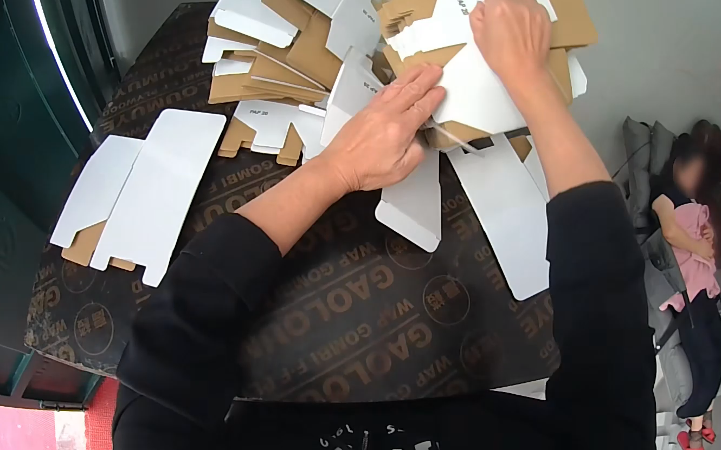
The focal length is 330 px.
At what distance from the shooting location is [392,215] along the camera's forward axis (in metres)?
0.372

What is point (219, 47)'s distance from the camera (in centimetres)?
37.9

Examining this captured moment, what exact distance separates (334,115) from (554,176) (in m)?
0.244

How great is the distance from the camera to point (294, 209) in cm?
29.3

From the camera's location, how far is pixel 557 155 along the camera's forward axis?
10.38 inches

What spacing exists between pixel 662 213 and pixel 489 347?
1.263 m

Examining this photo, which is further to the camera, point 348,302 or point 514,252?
point 514,252

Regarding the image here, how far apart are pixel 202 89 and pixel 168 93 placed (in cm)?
6.1

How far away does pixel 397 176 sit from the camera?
318mm

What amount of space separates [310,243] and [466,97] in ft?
0.805

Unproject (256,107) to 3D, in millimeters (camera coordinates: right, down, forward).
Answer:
(-154, -172, 453)

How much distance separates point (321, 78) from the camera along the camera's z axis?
394 mm

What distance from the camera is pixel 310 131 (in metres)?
0.447

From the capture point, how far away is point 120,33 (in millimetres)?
852

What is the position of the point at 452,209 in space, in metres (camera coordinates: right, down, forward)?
(0.128, -0.021, 0.452)

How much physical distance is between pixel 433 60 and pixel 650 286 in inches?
52.21

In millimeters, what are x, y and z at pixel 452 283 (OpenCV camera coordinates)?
(115, 73, 403)

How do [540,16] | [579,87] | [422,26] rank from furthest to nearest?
[579,87], [422,26], [540,16]

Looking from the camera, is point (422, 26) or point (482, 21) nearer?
point (482, 21)

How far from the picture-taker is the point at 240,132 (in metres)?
0.427

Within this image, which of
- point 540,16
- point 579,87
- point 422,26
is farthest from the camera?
point 579,87

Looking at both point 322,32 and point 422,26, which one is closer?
point 422,26

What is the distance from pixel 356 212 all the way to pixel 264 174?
130 millimetres
